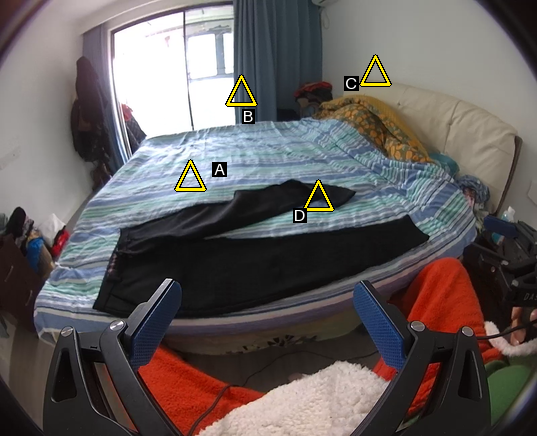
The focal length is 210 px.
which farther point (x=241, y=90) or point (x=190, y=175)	point (x=241, y=90)
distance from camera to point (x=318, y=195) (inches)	29.3
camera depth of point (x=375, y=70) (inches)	50.7
